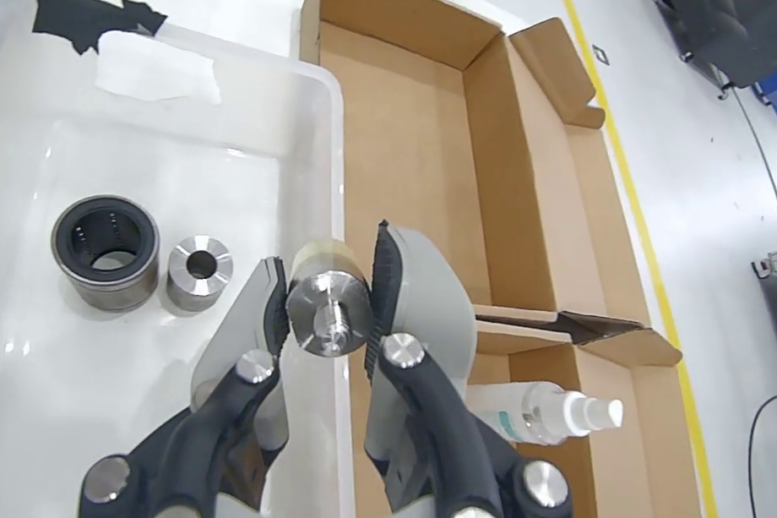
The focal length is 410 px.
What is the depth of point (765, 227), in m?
2.567
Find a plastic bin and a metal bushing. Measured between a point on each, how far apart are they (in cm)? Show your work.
Plastic bin: pixel (3, 386), depth ≈ 23.1 cm
Metal bushing: pixel (198, 268), depth ≈ 25.7 cm
Offset in the image plane ≈ 12.9 cm
Depth offset = 25.7 - 23.1 = 2.6 cm
Straight-line distance = sqrt(offset in the image plane^2 + depth offset^2) = sqrt(12.9^2 + 2.6^2) = 13.2 cm
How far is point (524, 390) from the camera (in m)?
0.266
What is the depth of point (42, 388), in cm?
23.8
